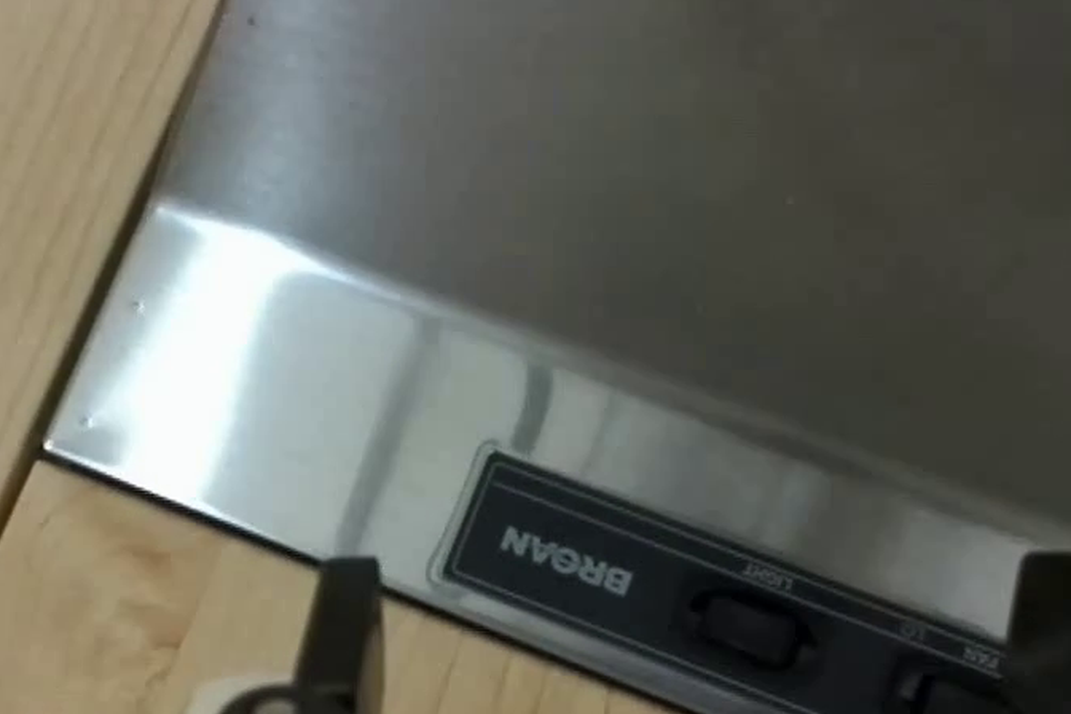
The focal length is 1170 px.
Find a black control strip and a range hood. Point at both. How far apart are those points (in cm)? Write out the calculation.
Black control strip: at (741, 622), depth: about 24.6 cm
Range hood: at (799, 255), depth: about 23.8 cm
Gap across the image: about 7.6 cm
Depth gap = 24.6 - 23.8 = 0.8 cm
Total distance = sqrt(gap across the image^2 + depth gap^2) = sqrt(7.6^2 + 0.8^2) = 7.6 cm
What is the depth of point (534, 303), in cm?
25.5
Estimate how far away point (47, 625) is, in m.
0.26
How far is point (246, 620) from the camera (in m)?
0.26
